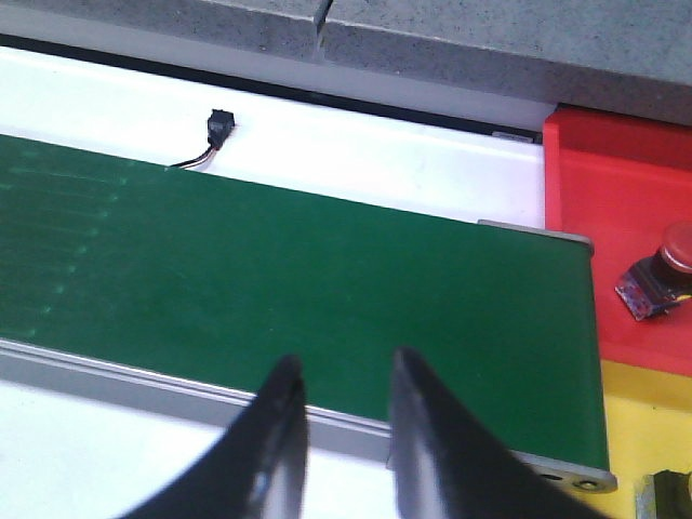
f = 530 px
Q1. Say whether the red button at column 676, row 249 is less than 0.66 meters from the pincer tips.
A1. Yes.

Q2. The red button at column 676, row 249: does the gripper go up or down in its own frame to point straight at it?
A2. Down.

